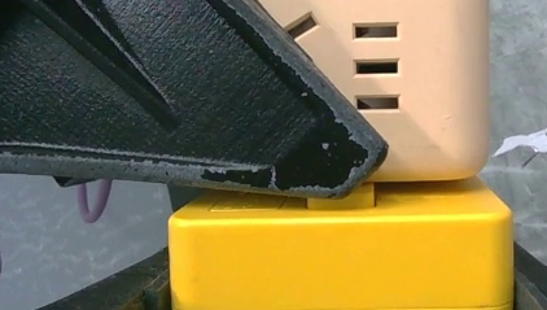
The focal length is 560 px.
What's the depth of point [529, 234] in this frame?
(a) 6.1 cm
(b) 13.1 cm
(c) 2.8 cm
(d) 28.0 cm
d
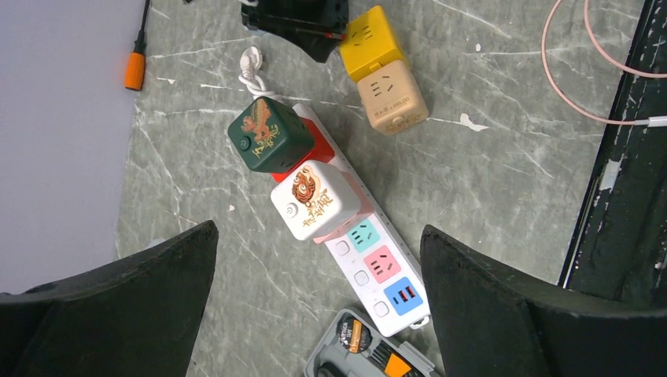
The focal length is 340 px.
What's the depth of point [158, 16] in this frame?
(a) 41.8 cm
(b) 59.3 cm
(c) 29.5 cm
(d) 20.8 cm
b
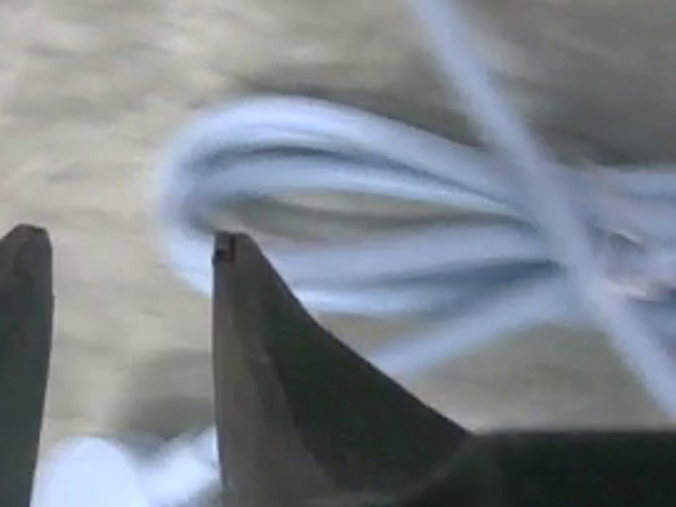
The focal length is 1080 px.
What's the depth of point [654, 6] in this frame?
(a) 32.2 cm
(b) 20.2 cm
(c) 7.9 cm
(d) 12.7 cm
b
